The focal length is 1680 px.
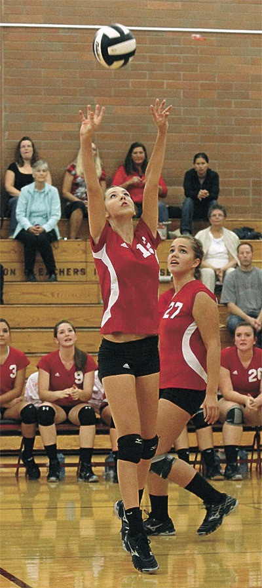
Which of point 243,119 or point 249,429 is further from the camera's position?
point 243,119

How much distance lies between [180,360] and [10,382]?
18.2ft

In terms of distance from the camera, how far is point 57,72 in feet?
66.8

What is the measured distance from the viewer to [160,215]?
18556mm

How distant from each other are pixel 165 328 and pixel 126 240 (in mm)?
947

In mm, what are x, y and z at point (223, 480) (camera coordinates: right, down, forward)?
(694, 1403, 12634)

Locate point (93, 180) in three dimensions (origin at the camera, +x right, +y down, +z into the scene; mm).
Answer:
(-161, -484, 7160)

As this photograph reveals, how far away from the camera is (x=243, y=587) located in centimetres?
637

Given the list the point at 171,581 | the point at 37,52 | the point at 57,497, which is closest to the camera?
the point at 171,581

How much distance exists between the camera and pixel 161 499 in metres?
8.41

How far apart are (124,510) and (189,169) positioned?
13.1 meters

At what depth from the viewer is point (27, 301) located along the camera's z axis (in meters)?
17.0

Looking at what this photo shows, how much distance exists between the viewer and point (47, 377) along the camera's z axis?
43.7 ft

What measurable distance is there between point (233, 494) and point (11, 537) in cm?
294

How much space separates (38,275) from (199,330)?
9.91 m

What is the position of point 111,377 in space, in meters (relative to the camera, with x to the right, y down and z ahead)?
(-0.08, 0.36, 7.19)

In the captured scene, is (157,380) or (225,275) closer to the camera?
(157,380)

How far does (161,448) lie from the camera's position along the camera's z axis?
8.03 metres

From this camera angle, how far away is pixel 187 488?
8357mm

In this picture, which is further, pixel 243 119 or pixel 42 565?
pixel 243 119

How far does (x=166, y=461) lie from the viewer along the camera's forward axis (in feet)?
26.8

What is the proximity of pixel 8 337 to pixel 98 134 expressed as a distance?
7.23 metres

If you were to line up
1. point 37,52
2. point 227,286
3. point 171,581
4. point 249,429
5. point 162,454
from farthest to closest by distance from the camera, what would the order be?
point 37,52 → point 227,286 → point 249,429 → point 162,454 → point 171,581
